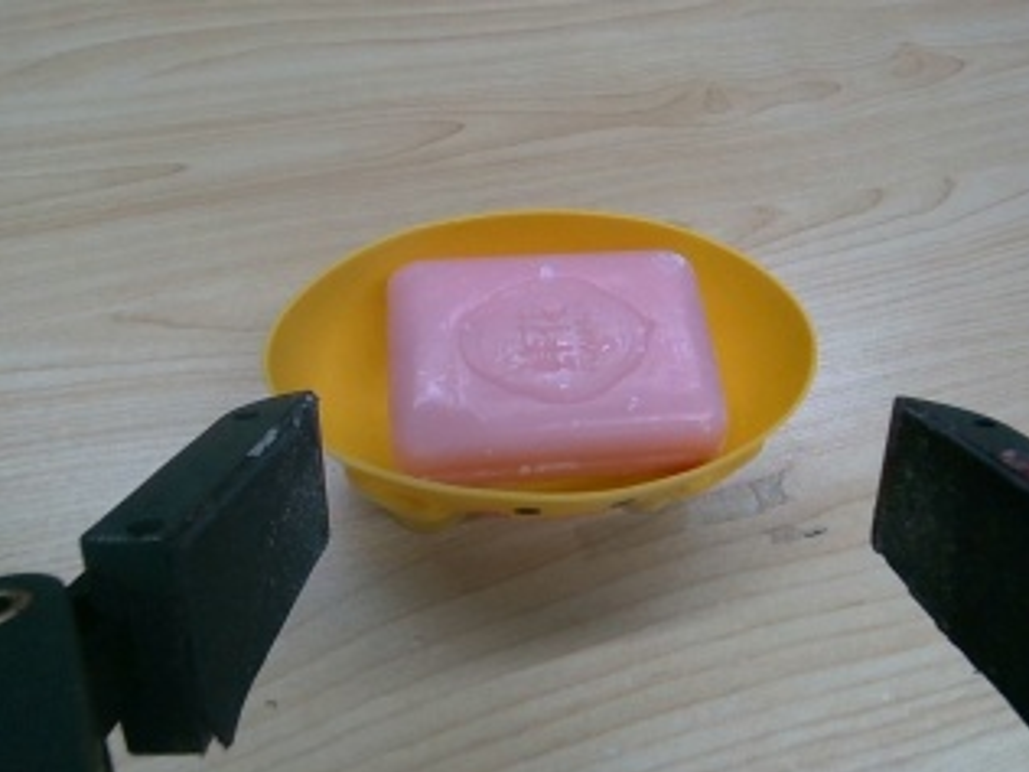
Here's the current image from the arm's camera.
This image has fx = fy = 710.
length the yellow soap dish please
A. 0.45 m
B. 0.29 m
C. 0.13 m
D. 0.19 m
C
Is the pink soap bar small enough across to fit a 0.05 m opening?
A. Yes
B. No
B
